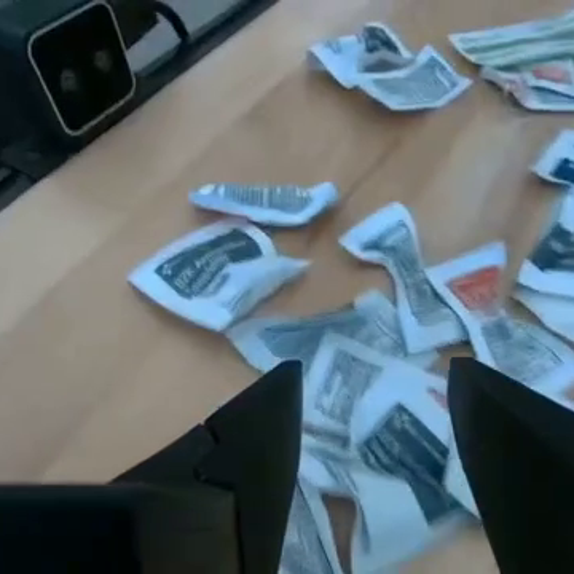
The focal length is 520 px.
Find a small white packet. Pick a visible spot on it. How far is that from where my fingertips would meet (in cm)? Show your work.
Where the fingertips would meet: pixel (375, 376), depth ≈ 10.9 cm
Small white packet: pixel (284, 206), depth ≈ 20.6 cm
Ahead = object depth − fingertip depth = 20.6 − 10.9 = 9.7 cm
Right of the fingertips ≈ -2.7 cm
Down from the fingertips ≈ -5.1 cm
Total distance = √(ahead² + right² + down²) = √(9.7² + (-2.7)² + (-5.1)²) = 11.3 cm
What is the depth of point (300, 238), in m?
0.205
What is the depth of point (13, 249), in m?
0.194
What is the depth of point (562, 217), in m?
0.206
